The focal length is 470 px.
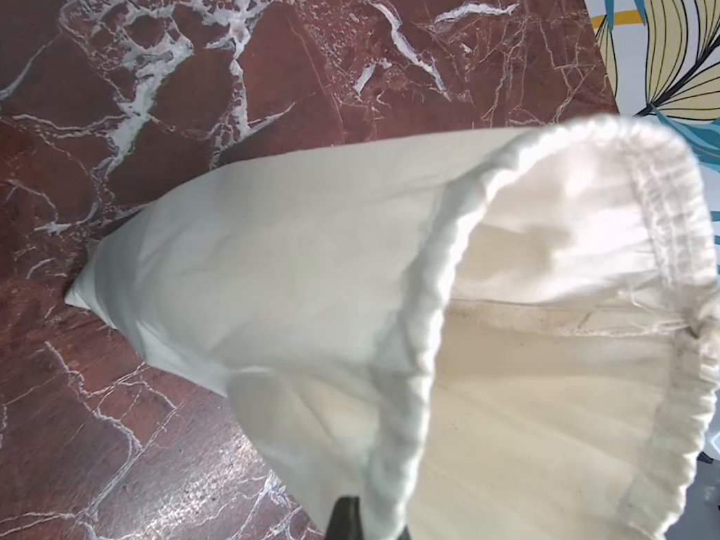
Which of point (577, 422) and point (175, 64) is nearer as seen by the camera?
point (577, 422)

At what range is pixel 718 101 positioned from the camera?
582 millimetres

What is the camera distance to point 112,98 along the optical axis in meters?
0.321

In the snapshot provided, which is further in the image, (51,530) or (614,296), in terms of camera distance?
(51,530)

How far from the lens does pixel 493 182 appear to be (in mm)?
78

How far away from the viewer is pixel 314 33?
0.395 m

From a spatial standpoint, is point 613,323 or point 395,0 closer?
point 613,323

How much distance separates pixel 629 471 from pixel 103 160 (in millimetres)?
336

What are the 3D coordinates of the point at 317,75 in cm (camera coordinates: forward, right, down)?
(39.8, -3.6, -15.8)

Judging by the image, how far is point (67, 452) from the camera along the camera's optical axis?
0.313m

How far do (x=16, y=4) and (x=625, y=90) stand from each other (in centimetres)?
71.0

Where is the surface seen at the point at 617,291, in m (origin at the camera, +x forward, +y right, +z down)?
(0.133, 0.073, 0.006)

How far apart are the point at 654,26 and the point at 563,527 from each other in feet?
2.174

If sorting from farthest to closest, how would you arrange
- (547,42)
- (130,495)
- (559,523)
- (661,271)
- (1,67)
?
(547,42) > (130,495) > (1,67) > (559,523) > (661,271)

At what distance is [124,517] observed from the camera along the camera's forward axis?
1.086ft

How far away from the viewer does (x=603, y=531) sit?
141 mm

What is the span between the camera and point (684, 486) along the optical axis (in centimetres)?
13.3

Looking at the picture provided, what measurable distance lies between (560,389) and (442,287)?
97mm

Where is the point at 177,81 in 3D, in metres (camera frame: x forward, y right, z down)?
(0.342, -0.135, -0.131)

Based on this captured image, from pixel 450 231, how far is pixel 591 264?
70 millimetres

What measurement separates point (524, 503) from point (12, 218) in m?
0.322

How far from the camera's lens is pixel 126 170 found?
326mm

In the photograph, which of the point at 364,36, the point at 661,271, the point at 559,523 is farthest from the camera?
the point at 364,36
